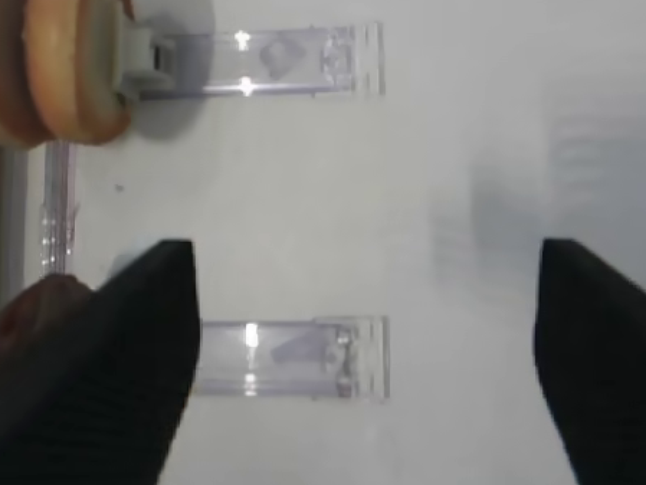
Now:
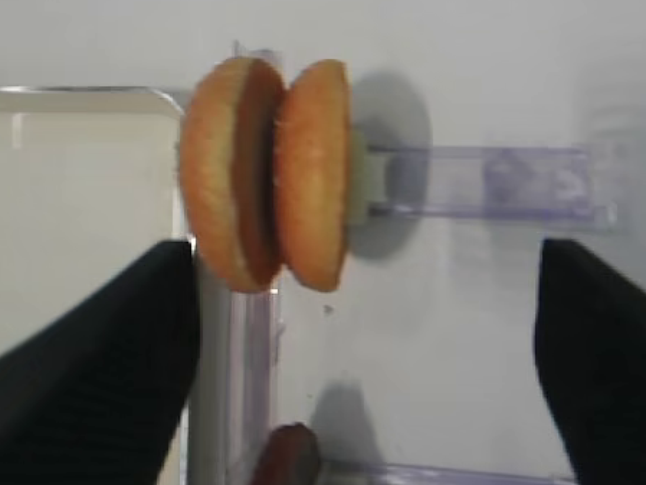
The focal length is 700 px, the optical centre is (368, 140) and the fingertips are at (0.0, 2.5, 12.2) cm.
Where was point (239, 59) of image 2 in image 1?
out of view
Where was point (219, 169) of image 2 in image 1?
out of view
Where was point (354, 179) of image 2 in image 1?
[114, 41]
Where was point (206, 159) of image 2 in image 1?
out of view
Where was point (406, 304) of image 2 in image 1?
[192, 176]
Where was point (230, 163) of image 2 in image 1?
out of view
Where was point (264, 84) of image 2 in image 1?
out of view
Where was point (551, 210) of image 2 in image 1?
[319, 83]
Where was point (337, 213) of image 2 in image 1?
[71, 55]
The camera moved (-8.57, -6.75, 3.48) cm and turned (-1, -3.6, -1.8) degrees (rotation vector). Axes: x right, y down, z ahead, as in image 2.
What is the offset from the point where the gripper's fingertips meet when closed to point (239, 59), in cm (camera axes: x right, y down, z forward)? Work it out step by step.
Match in image 1: out of view, so can't triangulate
Estimated depth ≈ 27.4 cm
Right of the camera = (x - centre x) * depth / focal length = (239 - 368) * 27.4 / 700 = -5.0 cm
Down from the camera = (y - centre y) * depth / focal length = (59 - 140) * 27.4 / 700 = -3.2 cm
Offset = (right, down, depth) - fingertips = (-5.0, -3.2, 27.4) - (0.0, 2.5, 12.2) = (-5.0, -5.7, 15.2) cm
Is that point where the fingertips would close? no
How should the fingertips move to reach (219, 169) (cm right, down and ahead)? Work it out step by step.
Match in image 1: out of view, so can't triangulate
Estimated depth ≈ 23.7 cm
Right of the camera = (x - centre x) * depth / focal length = (219 - 368) * 23.7 / 700 = -5.0 cm
Down from the camera = (y - centre y) * depth / focal length = (169 - 140) * 23.7 / 700 = 1.0 cm
Offset = (right, down, depth) - fingertips = (-5.0, 1.0, 23.7) - (0.0, 2.5, 12.2) = (-5.0, -1.5, 11.5) cm
Is that point where the fingertips would close? no
